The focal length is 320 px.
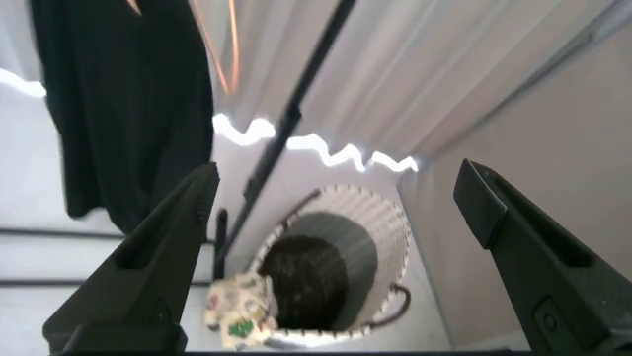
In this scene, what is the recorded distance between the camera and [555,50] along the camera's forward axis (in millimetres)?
1154

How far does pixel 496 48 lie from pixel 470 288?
2.990 ft

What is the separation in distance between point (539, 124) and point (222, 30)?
3.744ft

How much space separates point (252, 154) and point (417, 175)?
2.631 feet

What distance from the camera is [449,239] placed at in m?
1.34

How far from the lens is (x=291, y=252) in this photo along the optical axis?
3.676 feet

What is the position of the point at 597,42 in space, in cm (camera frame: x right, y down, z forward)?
(93.5, -44.7, 103.9)

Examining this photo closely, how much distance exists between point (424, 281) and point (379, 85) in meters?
0.85

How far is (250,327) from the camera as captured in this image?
599 mm

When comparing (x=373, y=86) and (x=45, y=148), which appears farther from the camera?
(x=373, y=86)

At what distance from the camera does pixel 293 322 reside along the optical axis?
1.03 m

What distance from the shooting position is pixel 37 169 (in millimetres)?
984

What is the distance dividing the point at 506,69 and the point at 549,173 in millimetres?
449

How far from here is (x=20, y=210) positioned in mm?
910

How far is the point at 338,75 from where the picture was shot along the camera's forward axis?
4.088 ft

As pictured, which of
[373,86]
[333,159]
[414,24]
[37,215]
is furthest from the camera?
[333,159]

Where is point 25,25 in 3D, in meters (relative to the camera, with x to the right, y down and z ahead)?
(-0.879, -0.463, 0.958)

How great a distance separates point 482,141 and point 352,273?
2.536 ft

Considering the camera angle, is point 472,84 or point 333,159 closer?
point 472,84

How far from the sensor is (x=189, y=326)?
37.03 inches

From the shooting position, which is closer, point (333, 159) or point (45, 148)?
point (45, 148)

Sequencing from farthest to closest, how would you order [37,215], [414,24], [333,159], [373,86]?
[333,159]
[373,86]
[414,24]
[37,215]

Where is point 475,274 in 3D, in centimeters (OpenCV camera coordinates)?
(61.8, 37.0, 121.7)
